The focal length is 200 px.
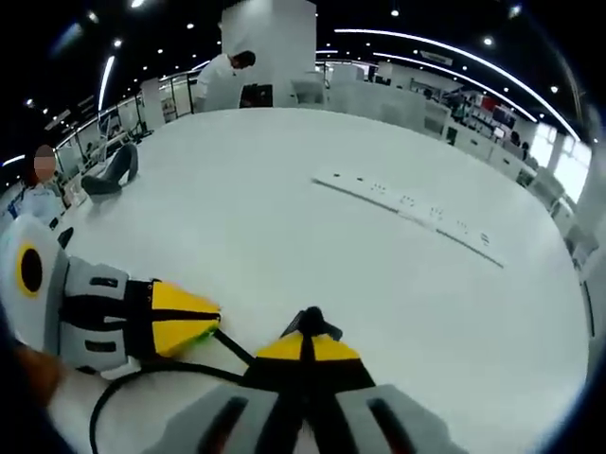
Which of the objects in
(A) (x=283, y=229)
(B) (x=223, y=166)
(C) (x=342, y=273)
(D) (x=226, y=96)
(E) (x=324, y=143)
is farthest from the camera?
(D) (x=226, y=96)

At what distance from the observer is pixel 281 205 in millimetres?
241

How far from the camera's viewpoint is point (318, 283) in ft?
0.54

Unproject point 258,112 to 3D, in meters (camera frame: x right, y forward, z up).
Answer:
(-0.228, 0.827, 0.644)

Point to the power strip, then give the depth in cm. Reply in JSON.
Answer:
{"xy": [407, 213], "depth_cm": 23.2}

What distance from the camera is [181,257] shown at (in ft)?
0.59

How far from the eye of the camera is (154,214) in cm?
23.8

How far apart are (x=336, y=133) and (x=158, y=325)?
1.840 feet

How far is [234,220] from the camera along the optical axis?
0.22 m

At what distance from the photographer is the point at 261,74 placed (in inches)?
79.71

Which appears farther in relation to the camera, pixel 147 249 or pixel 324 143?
pixel 324 143

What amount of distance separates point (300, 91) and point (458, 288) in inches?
107.34

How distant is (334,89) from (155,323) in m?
1.03

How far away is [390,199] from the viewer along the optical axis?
252 millimetres

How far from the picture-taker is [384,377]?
0.10 m

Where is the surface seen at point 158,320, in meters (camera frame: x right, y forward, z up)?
(-0.095, 0.096, -0.052)

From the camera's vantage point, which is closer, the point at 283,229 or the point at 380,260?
the point at 380,260

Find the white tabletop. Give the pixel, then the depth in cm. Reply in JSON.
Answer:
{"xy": [284, 218], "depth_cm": 22.1}

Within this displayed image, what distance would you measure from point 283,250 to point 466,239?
23.1 centimetres
